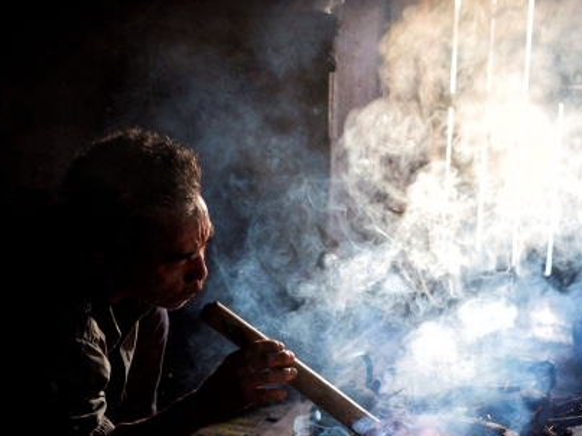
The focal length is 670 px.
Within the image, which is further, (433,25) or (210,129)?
(433,25)

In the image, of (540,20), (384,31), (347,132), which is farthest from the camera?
(540,20)

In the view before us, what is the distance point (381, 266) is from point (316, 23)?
2.49 meters

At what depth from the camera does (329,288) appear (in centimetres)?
580

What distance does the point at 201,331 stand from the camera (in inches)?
205

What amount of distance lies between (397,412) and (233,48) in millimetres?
3175

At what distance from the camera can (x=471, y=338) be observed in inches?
221

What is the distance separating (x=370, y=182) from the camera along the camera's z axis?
7.04 meters

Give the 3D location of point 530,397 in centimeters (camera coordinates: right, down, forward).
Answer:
(125, 94, 347)

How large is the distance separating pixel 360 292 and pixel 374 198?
133 centimetres

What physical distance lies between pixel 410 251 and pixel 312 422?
3460 millimetres

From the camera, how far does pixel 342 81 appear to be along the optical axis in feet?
20.2

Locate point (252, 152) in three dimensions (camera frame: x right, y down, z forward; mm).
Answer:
(-314, -527, 5358)

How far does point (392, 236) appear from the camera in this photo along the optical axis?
713 centimetres

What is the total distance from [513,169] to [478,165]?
0.50 m

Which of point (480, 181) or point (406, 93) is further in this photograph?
point (480, 181)

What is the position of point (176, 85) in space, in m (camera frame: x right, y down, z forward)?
(-0.87, -1.00, 5.07)

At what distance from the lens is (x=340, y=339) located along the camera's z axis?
19.0ft

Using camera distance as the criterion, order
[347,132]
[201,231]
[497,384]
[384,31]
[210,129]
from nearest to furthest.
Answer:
[201,231], [497,384], [210,129], [347,132], [384,31]

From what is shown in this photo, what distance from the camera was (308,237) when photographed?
571cm

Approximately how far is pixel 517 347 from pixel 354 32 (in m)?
3.36

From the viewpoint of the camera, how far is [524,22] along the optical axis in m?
9.58
